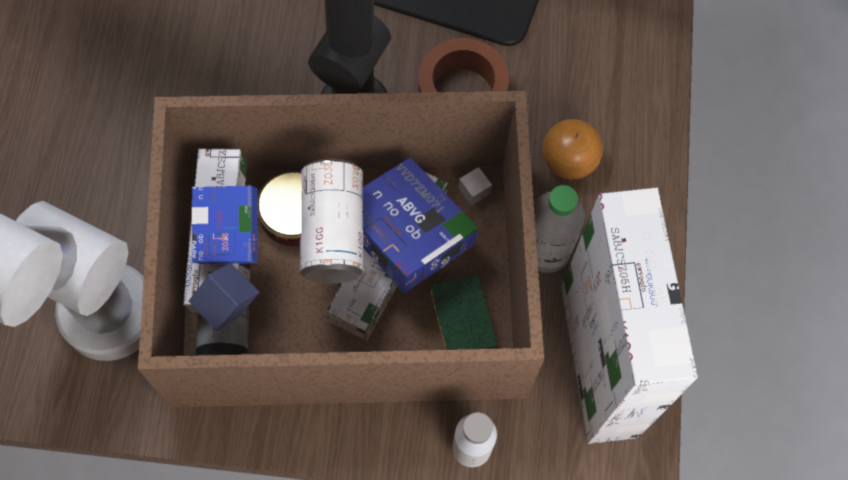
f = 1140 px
nearer item, the spot at 10,450 vs the bottle seen at 557,227 - The bottle seen at 557,227.
lens-to-can seen at 331,221 distance - 1.19 meters.
depth at the spot at 191,157 - 1.34 meters.
distance to the spot at 471,205 minus distance to the spot at 265,379 - 0.20 meters.
direct distance the can seen at 331,221–the bottle seen at 557,227 - 0.24 meters.
